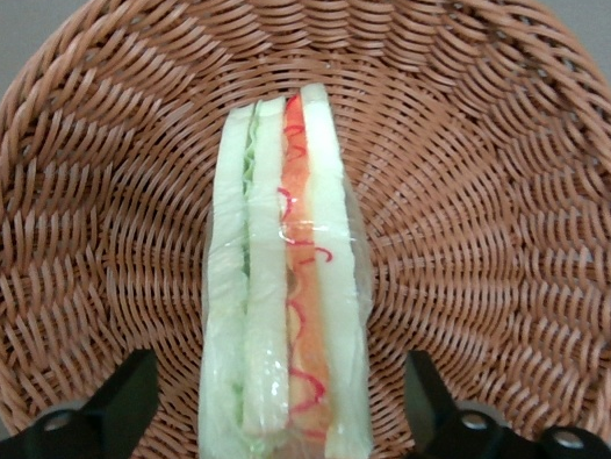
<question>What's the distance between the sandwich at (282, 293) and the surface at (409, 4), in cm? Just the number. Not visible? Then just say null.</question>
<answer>12.8</answer>
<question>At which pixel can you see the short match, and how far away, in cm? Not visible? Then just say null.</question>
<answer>null</answer>
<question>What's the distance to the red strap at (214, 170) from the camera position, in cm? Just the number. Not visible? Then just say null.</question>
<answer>null</answer>
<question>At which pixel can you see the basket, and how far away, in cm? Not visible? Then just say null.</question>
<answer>(501, 164), 22.0 centimeters</answer>
